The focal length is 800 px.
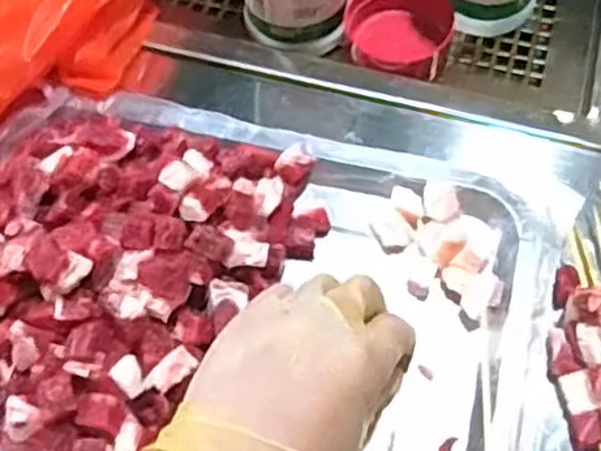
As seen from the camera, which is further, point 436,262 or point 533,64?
point 533,64

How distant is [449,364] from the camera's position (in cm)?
38.9

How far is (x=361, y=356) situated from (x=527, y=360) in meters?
0.096

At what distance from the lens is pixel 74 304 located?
0.371 m

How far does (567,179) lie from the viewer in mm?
411

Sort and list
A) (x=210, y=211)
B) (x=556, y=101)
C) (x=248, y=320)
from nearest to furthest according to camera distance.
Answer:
1. (x=248, y=320)
2. (x=210, y=211)
3. (x=556, y=101)

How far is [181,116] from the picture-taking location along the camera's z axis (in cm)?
44.4

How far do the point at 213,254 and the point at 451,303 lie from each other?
12.0cm

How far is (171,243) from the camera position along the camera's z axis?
1.243ft

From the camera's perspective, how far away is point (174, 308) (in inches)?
14.94

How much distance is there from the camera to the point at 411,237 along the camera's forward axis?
41.9 cm

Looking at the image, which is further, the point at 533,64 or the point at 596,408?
the point at 533,64

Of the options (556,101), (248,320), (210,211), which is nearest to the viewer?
(248,320)

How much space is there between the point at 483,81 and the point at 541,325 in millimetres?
169

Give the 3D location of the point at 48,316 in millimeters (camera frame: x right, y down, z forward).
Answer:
(-110, 39, 372)

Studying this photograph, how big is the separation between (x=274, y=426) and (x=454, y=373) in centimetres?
11.6

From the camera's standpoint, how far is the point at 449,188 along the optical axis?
0.408 m

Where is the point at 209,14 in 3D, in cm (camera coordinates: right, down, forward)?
(-5.8, -13.6, 51.3)

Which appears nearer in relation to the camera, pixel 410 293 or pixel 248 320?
pixel 248 320

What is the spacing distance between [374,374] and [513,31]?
0.264 m

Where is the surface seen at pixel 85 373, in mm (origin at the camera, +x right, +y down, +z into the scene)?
(-93, 64, 368)

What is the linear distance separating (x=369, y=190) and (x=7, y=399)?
7.77 inches

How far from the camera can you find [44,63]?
43.4 centimetres
